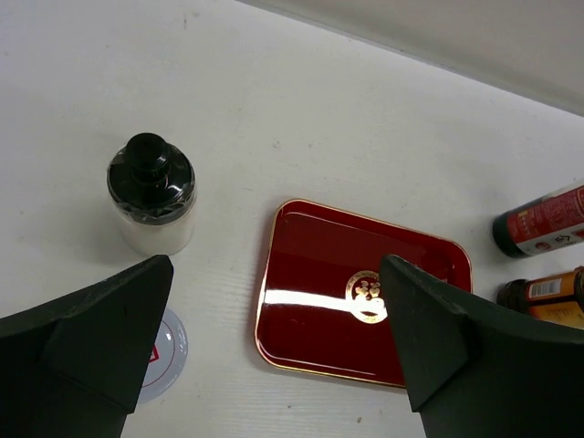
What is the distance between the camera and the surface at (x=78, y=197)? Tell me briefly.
Depth: 32.8 cm.
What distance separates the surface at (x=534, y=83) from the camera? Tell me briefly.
About 60.4 cm from the camera.
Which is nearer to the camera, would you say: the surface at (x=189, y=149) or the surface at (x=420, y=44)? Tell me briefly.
Going with the surface at (x=189, y=149).
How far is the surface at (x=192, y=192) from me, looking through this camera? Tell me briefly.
That's 25.8 cm.
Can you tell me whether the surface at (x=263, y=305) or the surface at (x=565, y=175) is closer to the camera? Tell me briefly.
The surface at (x=263, y=305) is nearer.
